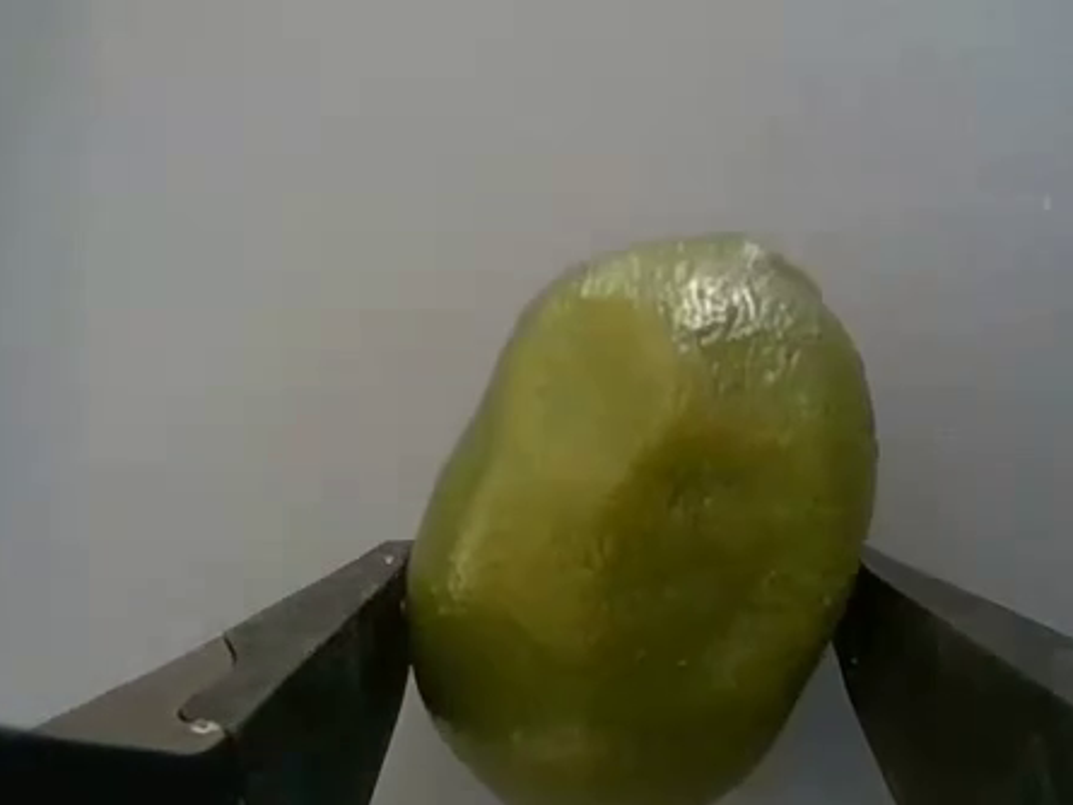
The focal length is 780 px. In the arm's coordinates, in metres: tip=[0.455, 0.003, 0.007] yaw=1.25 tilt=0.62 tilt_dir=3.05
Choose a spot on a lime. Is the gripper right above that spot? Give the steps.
Lime: pixel (652, 531)
Where the gripper would land: (631, 577)
Error right in the picture ≈ 0.004 m
Error up in the picture ≈ 0.003 m
Picture right, in the arm's axes = (cos(yaw), sin(yaw)) = (cos(1.25), sin(1.25)) = (0.315, 0.949)
Picture up, in the arm's axes = (-sin(yaw), cos(yaw)) = (-0.949, 0.315)
Move = error right * picture right + error up * picture up = 0.004 * (0.315, 0.949) + 0.003 * (-0.949, 0.315) = (-0.002, 0.005) m
Goal = tip + move = (0.455, 0.003) + (-0.002, 0.005) = (0.453, 0.008) m
Distance to move = sqrt((-0.002)^2 + 0.005^2) = 0.005 m
Lined up (within 0.02 m)? 0.005 < 0.02, so yes
